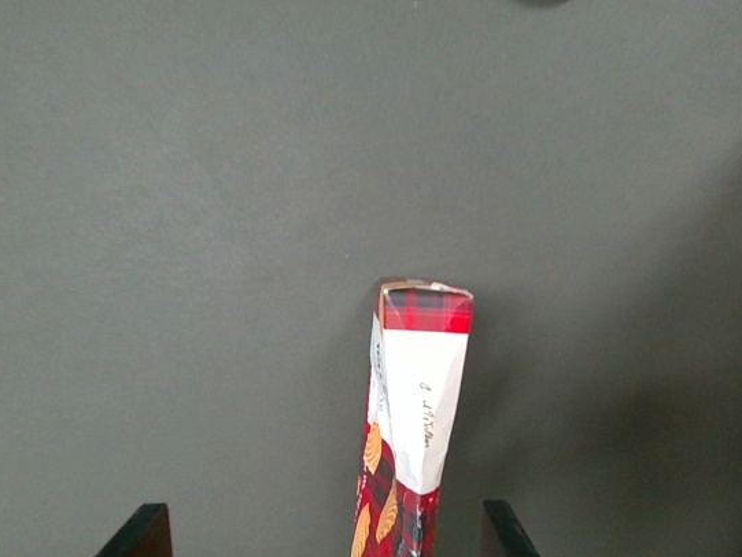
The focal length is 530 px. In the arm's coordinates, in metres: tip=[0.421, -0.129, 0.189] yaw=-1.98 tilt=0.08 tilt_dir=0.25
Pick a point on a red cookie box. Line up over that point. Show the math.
Red cookie box: pixel (410, 412)
Where the gripper would land: (355, 386)
Gap right in the picture ≈ 0.031 m
Gap up in the picture ≈ 0.010 m (measured parallel to the ground, though from here the point appears below the landing spot)
Picture right, in the arm's axes = (cos(yaw), sin(yaw)) = (cos(-1.98), sin(-1.98)) = (-0.398, -0.917)
Picture up, in the arm's axes = (-sin(yaw), cos(yaw)) = (0.917, -0.398)
Move = gap right · picture right + gap up · picture up = 0.031 · (-0.398, -0.917) + 0.010 · (0.917, -0.398) = (-0.003, -0.032) m
New position = tip + move = (0.421, -0.129) + (-0.003, -0.032) = (0.418, -0.161) m
Length of the move = √((-0.003)² + (-0.032)²) = 0.032 m
Already lined up (within 0.02 m)? 0.032 ≥ 0.02, so no
